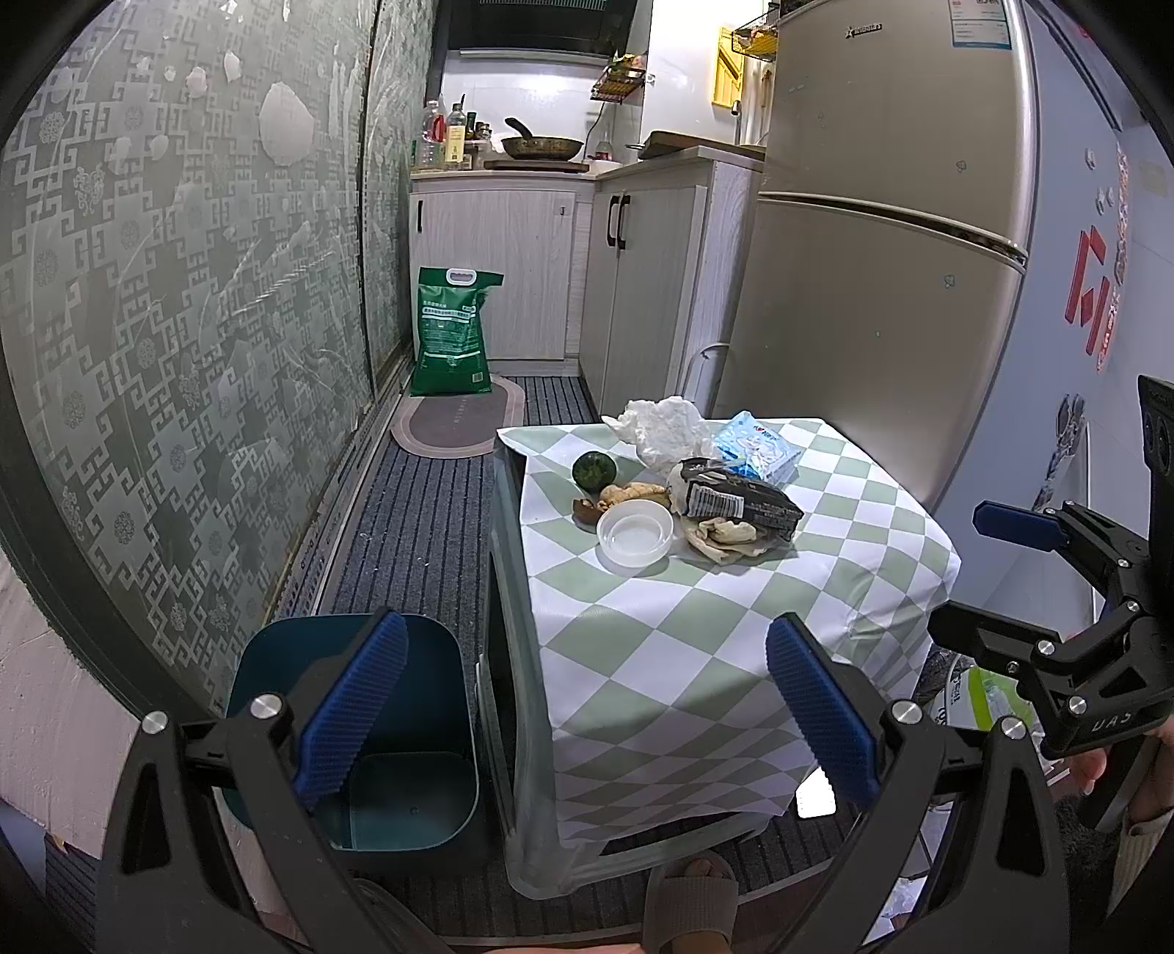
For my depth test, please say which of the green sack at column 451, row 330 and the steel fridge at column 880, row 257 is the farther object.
green sack

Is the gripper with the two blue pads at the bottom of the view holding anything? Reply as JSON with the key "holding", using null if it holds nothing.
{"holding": null}

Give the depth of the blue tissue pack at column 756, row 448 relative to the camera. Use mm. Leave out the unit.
312

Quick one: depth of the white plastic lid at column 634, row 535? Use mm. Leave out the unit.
245

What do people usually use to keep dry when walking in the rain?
An umbrella or raincoat

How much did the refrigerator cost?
I can't tell the refrigerator's price from the photo.

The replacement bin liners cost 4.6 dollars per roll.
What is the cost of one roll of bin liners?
4.6 dollars

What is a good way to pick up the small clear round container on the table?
Grip it gently by the sides

